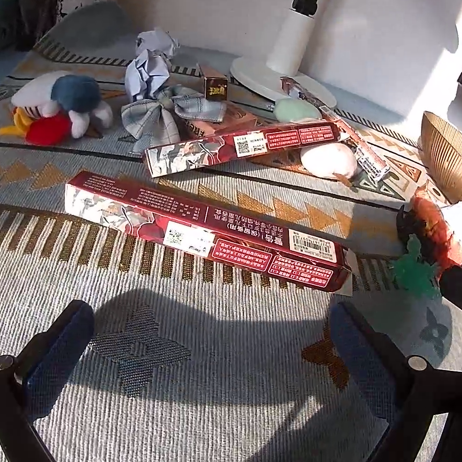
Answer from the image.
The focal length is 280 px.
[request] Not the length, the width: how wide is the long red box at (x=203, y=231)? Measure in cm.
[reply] 2.7
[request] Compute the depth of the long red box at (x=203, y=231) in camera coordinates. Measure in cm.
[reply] 14.0
